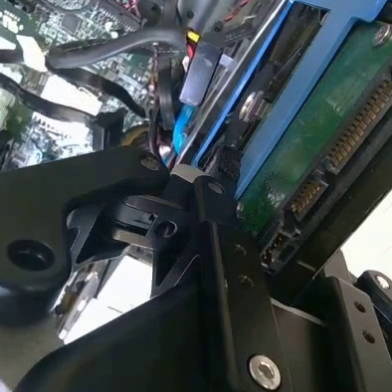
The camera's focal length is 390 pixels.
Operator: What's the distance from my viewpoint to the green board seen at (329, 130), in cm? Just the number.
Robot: 10
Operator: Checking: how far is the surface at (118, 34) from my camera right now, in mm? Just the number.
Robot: 308
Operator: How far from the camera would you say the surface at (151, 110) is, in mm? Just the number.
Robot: 269
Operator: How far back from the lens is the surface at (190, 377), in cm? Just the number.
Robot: 7
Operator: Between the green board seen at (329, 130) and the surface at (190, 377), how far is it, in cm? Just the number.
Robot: 7
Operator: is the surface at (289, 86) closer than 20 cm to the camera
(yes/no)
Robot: yes
